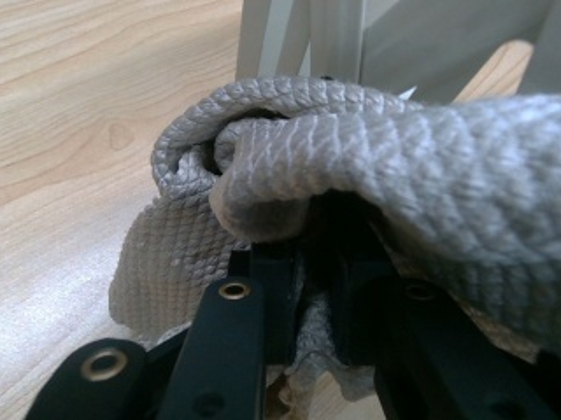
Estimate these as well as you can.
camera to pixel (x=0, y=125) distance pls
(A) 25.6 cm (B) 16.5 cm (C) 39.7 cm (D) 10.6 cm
(B) 16.5 cm
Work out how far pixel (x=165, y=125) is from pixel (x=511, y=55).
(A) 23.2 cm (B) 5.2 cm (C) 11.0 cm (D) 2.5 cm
(A) 23.2 cm
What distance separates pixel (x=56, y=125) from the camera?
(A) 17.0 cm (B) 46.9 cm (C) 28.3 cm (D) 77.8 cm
(A) 17.0 cm
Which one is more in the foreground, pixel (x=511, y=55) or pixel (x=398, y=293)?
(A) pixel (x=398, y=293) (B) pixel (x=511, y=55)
(A) pixel (x=398, y=293)
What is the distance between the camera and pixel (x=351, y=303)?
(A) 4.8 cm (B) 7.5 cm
(B) 7.5 cm
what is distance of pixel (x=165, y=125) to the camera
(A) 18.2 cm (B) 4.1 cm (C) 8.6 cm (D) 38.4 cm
(A) 18.2 cm
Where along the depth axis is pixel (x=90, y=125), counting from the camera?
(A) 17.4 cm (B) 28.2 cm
(A) 17.4 cm
